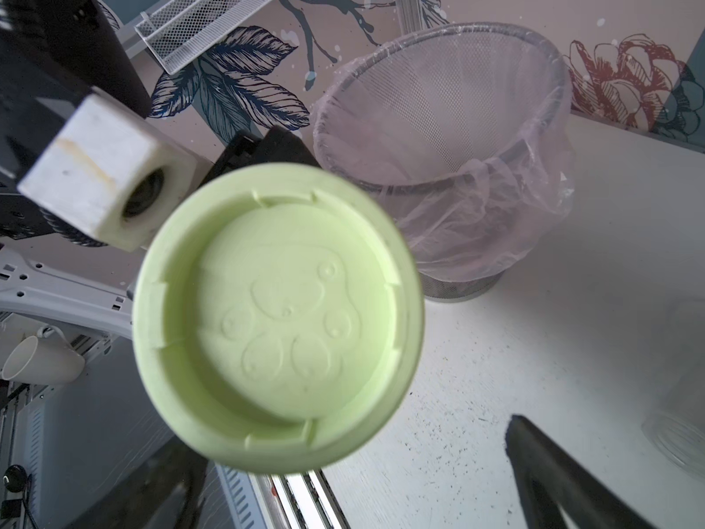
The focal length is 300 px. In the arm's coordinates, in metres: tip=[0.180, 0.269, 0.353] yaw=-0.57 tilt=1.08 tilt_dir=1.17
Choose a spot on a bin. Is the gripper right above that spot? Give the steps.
Bin: pixel (444, 104)
Going straight down, the gripper lands at: (358, 430)
Error right in the picture ≈ 0.073 m
Error up in the picture ≈ 0.378 m
Picture right, in the arm's axes = (cos(yaw), sin(yaw)) = (cos(-0.57), sin(-0.57)) = (0.842, -0.540)
Picture up, in the arm's axes = (-sin(yaw), cos(yaw)) = (0.540, 0.842)
Move = error right · picture right + error up · picture up = 0.073 · (0.842, -0.540) + 0.378 · (0.540, 0.842) = (0.266, 0.279) m
Goal = tip + move = (0.180, 0.269) + (0.266, 0.279) = (0.446, 0.548) m
Distance to move = √(0.266² + 0.279²) = 0.385 m
Lined up (within 0.02 m)? 0.385 ≥ 0.02, so no
